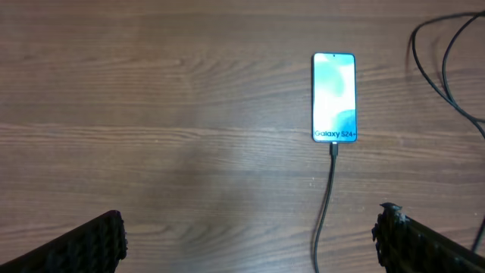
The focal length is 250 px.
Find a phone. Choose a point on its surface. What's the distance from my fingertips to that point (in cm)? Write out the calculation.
Where the fingertips would meet: pixel (240, 224), depth ≈ 9.5 cm
Phone: pixel (334, 64), depth ≈ 43.1 cm
Forward = object depth - fingertip depth = 43.1 - 9.5 = 33.6 cm
Right of the fingertips ≈ 16.1 cm
Down from the fingertips ≈ -16.0 cm
Distance = √(forward² + right² + down²) = √(33.6² + 16.1² + (-16.0)²) = 40.5 cm
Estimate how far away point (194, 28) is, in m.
0.441
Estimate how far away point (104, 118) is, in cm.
41.9
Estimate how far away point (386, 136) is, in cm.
42.9
